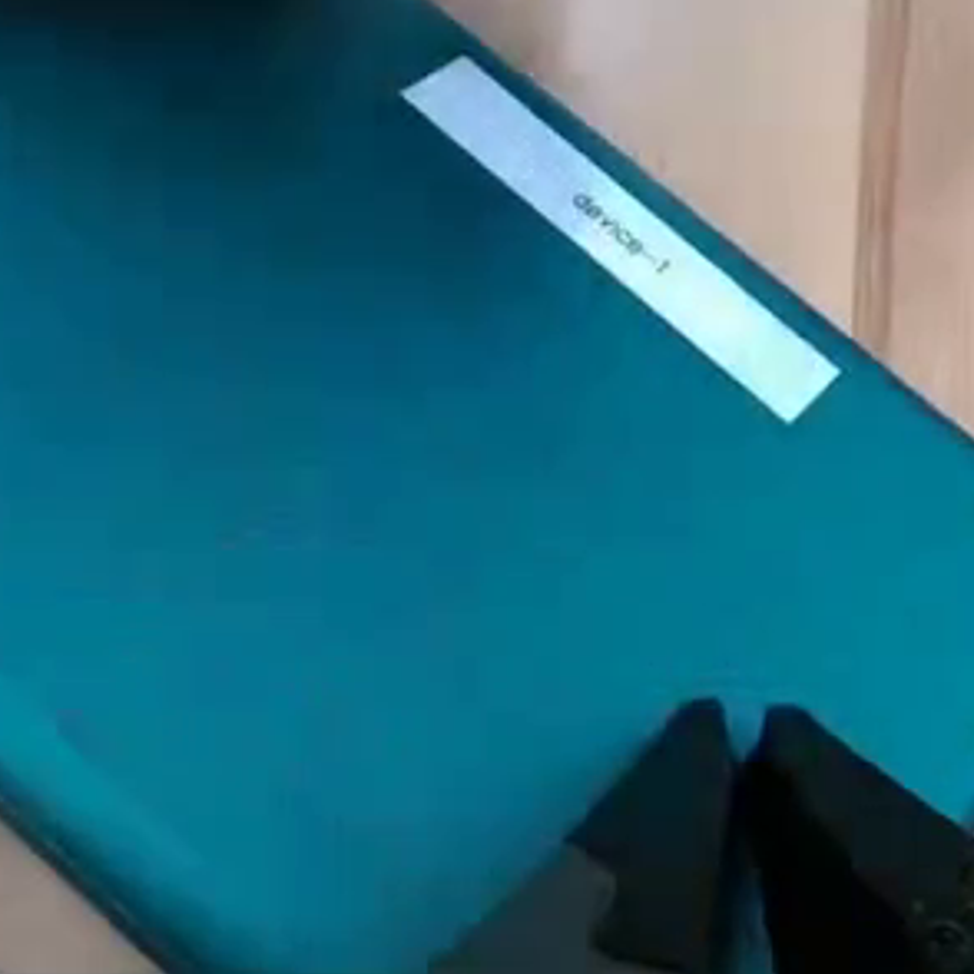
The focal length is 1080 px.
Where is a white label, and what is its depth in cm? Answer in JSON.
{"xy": [624, 233], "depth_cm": 14.0}
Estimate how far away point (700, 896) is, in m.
0.067
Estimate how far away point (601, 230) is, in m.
0.139
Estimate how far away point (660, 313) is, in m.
0.137
